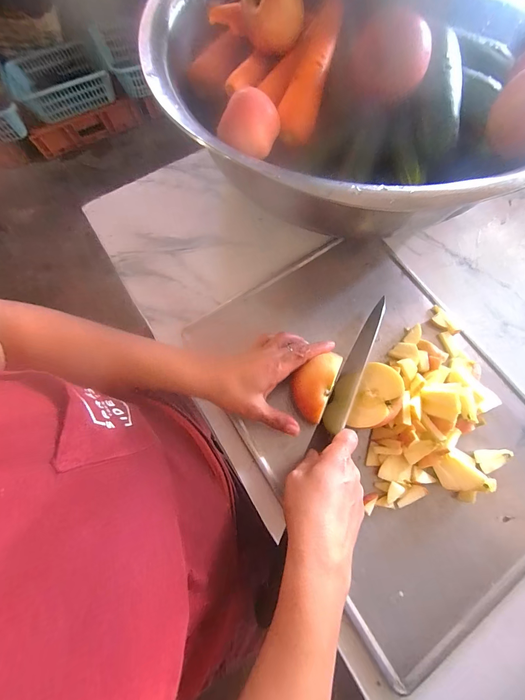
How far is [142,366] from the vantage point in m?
0.33

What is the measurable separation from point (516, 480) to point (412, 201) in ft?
1.14

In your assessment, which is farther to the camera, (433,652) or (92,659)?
(433,652)

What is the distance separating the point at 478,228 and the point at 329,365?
349mm

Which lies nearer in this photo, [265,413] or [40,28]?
[265,413]

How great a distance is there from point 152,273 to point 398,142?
37.6cm

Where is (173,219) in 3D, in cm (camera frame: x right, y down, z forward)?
(-13.7, -21.3, 47.3)

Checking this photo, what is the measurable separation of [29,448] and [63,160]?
1.75m

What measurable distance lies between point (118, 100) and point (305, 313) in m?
1.52

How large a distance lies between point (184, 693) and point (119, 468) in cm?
27.0

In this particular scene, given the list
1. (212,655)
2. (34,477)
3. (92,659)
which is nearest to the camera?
(92,659)

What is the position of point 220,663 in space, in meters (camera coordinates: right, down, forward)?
(-0.041, 0.328, 0.352)

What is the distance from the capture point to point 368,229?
353 millimetres

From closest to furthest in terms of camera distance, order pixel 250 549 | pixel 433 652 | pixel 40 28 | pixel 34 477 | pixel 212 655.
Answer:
pixel 34 477, pixel 433 652, pixel 212 655, pixel 250 549, pixel 40 28

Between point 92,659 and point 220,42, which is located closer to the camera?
point 92,659

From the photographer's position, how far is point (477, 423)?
34.6 centimetres

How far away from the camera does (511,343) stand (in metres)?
0.38

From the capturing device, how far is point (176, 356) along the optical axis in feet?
1.10

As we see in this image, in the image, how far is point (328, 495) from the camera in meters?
0.27

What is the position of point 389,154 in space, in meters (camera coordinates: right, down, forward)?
(0.163, -0.252, 0.348)

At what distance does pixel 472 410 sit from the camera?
13.54 inches

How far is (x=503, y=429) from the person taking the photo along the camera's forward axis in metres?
0.36

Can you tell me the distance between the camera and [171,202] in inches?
19.08
